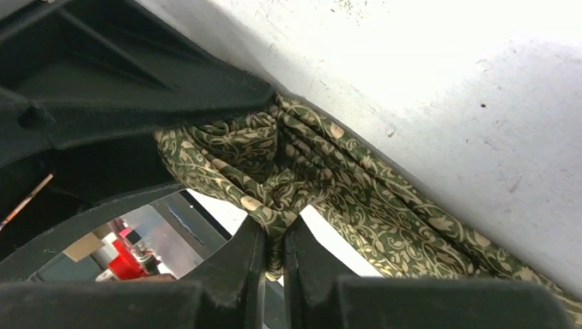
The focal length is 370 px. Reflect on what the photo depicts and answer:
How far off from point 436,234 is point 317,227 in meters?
0.081

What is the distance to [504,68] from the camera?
8.7 cm

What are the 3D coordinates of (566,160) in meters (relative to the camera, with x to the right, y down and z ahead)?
(0.066, -0.001, 0.090)

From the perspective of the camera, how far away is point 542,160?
94 millimetres

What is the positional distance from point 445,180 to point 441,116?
2.3 centimetres

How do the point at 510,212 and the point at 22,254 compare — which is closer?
the point at 510,212

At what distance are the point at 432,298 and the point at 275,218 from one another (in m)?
0.091

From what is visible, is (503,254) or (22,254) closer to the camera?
(503,254)

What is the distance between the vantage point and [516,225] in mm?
111

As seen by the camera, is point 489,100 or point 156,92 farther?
point 156,92

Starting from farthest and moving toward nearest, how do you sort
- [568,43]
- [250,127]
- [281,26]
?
[250,127]
[281,26]
[568,43]

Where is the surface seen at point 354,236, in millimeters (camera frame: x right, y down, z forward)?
(27, 30, 158)

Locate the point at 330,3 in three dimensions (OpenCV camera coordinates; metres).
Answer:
(0.011, -0.047, 0.110)

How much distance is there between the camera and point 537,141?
3.62 inches

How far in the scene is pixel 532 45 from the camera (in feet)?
0.265

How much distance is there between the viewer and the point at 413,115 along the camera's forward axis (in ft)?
0.372

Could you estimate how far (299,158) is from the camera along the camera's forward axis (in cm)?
15.7

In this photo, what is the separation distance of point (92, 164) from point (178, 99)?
0.060 m

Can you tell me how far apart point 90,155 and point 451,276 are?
15.4 centimetres

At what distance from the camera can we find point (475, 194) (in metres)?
0.114

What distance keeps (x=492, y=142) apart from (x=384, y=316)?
0.280ft

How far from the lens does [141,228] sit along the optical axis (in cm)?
72.1

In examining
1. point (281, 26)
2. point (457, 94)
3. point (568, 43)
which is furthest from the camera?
point (281, 26)
